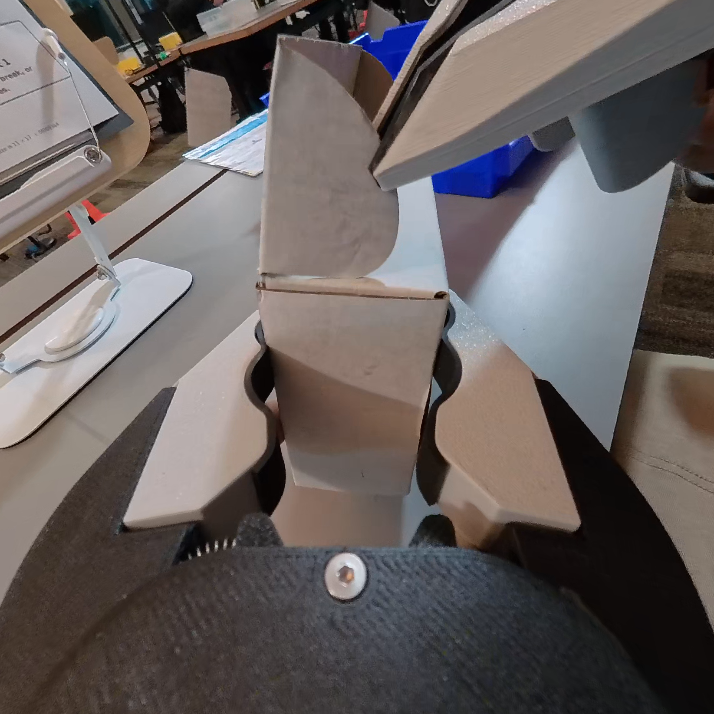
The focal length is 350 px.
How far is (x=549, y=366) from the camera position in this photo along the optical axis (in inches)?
8.26

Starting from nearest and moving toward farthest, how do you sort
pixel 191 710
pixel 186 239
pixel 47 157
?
pixel 191 710
pixel 47 157
pixel 186 239

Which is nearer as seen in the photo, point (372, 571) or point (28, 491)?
point (372, 571)

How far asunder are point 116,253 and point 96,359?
235mm

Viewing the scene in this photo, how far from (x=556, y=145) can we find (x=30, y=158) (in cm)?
33.3

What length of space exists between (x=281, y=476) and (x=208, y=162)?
2.293ft

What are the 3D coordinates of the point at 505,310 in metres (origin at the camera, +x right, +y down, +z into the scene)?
(0.103, -0.033, 0.243)

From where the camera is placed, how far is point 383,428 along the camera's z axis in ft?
0.403

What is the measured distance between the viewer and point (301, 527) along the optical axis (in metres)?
0.192

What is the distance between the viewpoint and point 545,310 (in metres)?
0.234

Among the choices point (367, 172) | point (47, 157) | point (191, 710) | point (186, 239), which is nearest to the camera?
point (191, 710)

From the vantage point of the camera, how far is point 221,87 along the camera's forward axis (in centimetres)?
217.5

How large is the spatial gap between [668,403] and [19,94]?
51.4 centimetres

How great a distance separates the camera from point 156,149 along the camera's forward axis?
3666mm

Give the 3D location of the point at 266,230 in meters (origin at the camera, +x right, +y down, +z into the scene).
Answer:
(-0.023, -0.033, 0.088)

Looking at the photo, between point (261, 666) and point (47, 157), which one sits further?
point (47, 157)

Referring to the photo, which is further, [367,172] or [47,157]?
[47,157]

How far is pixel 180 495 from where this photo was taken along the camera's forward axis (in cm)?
6.5

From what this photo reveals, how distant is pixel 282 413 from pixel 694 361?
33.7 cm

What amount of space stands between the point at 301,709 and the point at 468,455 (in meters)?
0.048

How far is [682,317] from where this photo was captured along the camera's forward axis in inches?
38.35

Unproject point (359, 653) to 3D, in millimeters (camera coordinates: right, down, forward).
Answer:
(0, 36, 45)

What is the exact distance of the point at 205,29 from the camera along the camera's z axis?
197.0cm
